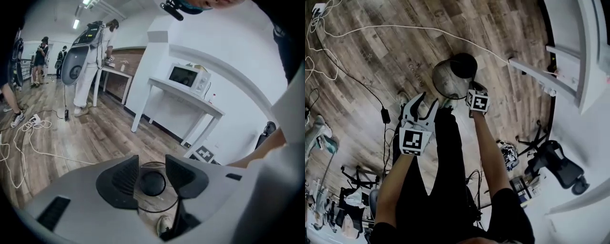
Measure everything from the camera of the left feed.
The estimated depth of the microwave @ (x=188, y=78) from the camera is 59.1 cm.
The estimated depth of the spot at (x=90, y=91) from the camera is 166.1 cm.
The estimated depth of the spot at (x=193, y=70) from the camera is 54.5 cm.
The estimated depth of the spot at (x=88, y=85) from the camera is 68.9 cm.
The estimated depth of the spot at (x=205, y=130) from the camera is 56.9 cm.
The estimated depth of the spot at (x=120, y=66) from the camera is 158.9 cm.
